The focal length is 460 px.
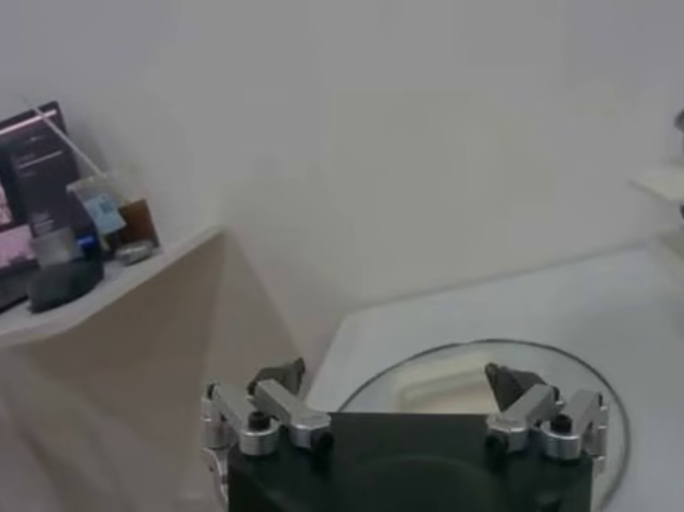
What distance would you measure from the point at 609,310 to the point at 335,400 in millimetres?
331

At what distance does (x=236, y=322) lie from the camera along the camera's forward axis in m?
0.848

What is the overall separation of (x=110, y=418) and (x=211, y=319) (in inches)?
15.02

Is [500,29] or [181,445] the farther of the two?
[181,445]

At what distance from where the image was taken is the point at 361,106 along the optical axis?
664mm

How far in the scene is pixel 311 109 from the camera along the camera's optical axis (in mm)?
685

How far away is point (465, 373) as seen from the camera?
0.385 metres

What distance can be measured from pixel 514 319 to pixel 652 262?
19.7 centimetres

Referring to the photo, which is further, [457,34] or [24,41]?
[24,41]

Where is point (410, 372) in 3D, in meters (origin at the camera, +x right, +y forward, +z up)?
(0.062, 0.411, -0.105)

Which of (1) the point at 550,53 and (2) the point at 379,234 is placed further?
(2) the point at 379,234

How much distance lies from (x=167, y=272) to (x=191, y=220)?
11.6 centimetres

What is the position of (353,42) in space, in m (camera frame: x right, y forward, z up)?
(0.016, 0.639, 0.298)

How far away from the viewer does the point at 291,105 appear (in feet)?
2.266

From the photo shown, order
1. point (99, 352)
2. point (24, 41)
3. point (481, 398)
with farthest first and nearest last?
point (99, 352) > point (24, 41) > point (481, 398)

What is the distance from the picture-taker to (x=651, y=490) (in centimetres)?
29.6

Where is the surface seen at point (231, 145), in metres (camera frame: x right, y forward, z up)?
(-0.172, 0.738, 0.174)

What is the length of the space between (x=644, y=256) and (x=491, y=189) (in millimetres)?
223

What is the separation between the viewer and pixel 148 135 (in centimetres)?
77.3

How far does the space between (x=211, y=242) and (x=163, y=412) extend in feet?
1.347

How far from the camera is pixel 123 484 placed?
1089 mm

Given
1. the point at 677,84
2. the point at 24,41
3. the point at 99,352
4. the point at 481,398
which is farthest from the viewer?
the point at 99,352

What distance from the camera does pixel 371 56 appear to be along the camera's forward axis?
63.9 centimetres
